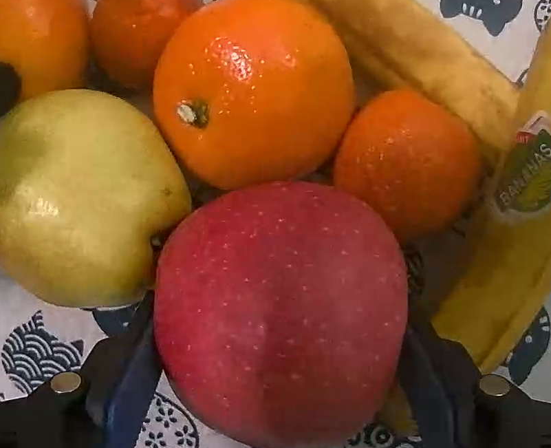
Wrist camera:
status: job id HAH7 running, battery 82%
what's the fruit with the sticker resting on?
the banana with the sticker is on a patterned cloth.
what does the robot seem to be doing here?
picking up a red apple
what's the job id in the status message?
the job id is HAH7.
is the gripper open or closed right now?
open wide
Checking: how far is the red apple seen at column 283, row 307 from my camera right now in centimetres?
8.5 cm
